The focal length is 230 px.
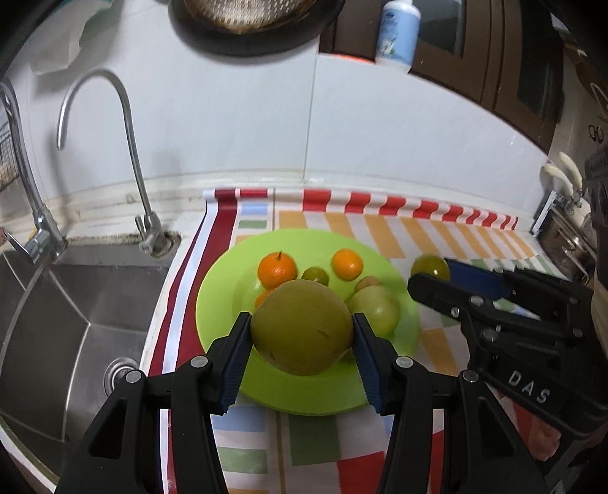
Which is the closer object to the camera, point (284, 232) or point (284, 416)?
point (284, 416)

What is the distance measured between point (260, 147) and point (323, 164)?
0.10 m

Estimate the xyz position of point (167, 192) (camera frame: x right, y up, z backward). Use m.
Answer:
(-0.221, 0.109, -0.328)

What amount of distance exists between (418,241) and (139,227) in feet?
1.33

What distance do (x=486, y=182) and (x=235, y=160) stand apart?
1.663ft

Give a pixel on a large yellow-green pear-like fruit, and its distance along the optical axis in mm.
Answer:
(301,333), 93 mm

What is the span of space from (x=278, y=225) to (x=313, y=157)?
0.12 metres

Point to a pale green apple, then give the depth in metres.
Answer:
[374,309], 0.188 metres

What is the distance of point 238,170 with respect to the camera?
33.6 centimetres

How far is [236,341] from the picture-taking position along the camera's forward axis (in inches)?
3.57

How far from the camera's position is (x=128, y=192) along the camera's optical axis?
0.32 m

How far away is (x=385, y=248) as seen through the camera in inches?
12.63

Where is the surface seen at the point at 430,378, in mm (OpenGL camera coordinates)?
(44, -41, -64)

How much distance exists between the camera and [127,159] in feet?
0.93

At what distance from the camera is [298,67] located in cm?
23.5

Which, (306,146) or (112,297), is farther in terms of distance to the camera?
(306,146)

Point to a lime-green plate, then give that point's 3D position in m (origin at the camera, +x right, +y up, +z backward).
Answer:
[224, 296], at (-0.074, -0.037, -0.216)

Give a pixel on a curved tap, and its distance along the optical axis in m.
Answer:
(129, 125), 0.176 m

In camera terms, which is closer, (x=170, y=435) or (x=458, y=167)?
(x=170, y=435)

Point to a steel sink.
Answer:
[68,304]

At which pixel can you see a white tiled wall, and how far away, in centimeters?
(342, 125), 30.0 centimeters

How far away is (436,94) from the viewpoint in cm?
25.7

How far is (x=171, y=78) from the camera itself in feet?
0.70
